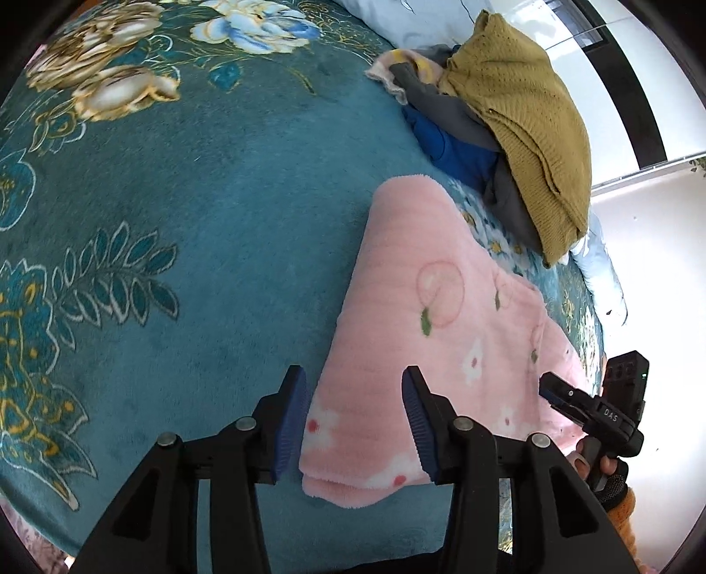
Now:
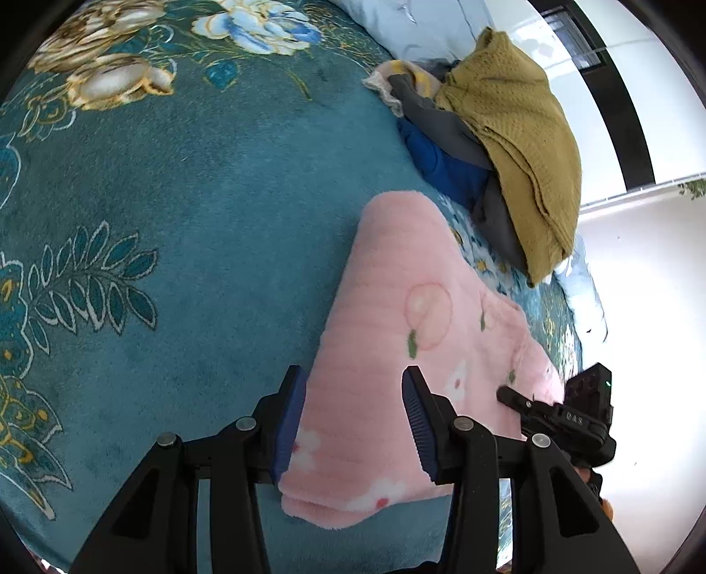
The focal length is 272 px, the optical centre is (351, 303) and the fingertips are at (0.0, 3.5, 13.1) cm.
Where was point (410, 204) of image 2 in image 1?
[418, 188]
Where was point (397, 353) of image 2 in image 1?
[411, 330]
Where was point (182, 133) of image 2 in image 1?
[193, 135]
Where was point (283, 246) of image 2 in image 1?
[298, 234]
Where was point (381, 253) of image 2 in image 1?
[391, 235]
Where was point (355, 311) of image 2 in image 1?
[369, 290]
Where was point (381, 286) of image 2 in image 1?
[393, 265]
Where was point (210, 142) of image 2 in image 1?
[220, 142]
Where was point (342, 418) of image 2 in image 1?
[359, 393]
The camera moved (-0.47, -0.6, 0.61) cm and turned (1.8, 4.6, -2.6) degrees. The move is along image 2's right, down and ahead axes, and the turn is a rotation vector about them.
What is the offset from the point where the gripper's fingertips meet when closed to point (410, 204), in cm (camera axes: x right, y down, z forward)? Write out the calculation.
In image 1: (418, 188)
Lens distortion: too large to triangulate
Depth ≈ 18.9 cm
Right of the camera ≈ 4.4 cm
Down from the camera ≈ -7.4 cm
From the fingertips = (right, down, depth) - fingertips = (4.4, -7.4, 18.9) - (0.0, 3.5, 13.1) = (4.4, -10.9, 5.8) cm
Would closing now pinch that exact spot? no
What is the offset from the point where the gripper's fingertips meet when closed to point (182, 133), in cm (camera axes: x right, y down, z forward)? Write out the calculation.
In image 1: (193, 135)
Lens distortion: too large to triangulate
Depth ≈ 14.0 cm
Right of the camera ≈ -12.2 cm
Down from the camera ≈ -12.4 cm
From the fingertips = (right, down, depth) - fingertips = (-12.2, -12.4, 14.0) - (0.0, 3.5, 13.1) = (-12.2, -15.9, 0.9) cm
Would closing now pinch that exact spot? no
